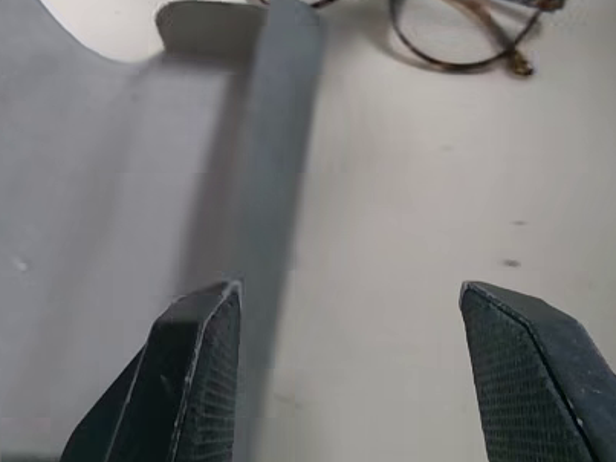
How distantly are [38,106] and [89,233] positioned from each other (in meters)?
0.055

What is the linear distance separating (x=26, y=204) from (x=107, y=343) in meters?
0.059

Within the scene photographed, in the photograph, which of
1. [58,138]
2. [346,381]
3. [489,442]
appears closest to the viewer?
[489,442]

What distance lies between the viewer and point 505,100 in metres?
0.202

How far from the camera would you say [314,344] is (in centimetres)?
16.1

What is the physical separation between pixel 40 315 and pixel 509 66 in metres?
0.172

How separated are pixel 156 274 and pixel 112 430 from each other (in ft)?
0.374

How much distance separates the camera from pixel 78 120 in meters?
0.211

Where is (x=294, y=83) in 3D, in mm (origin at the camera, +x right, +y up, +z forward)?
(-4, 44, 183)

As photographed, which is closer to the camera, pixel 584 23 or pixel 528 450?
pixel 528 450

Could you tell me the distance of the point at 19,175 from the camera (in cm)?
19.5

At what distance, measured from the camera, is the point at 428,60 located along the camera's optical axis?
21.3cm

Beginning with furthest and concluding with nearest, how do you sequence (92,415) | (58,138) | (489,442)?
(58,138)
(489,442)
(92,415)

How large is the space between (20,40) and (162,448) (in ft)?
0.605

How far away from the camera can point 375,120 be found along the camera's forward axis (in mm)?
202

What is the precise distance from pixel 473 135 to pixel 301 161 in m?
0.056

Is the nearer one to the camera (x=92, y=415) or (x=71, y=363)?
(x=92, y=415)

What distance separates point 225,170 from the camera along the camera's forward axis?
195mm

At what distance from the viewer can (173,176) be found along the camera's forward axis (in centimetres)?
19.5

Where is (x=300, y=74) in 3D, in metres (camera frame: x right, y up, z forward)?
(-0.002, 0.048, 0.187)

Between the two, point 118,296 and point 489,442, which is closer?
point 489,442

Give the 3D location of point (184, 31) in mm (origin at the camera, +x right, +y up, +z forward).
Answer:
(-43, 69, 211)

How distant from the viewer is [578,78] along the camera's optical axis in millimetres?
205
